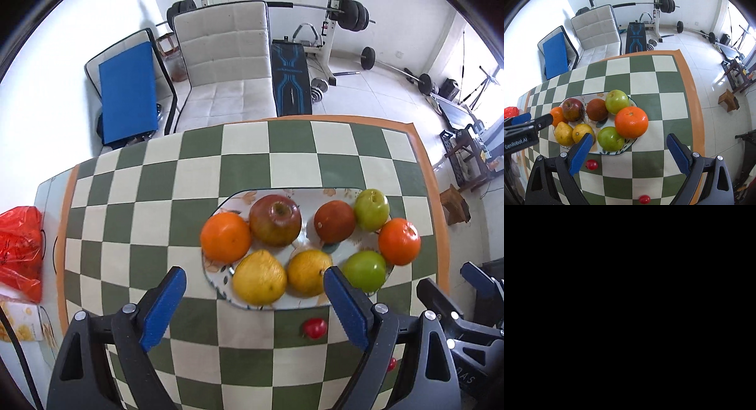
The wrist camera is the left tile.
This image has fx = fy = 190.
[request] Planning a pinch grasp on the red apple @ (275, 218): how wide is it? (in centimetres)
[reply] About 6.0 cm, judging by the image.
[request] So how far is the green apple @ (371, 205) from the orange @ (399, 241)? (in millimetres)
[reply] Around 58 mm.
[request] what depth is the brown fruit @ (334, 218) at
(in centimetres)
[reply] Roughly 21.6 cm from the viewpoint.
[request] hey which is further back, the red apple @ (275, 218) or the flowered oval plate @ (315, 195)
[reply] The flowered oval plate is further.
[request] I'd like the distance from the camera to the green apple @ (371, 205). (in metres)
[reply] Around 0.208 m.
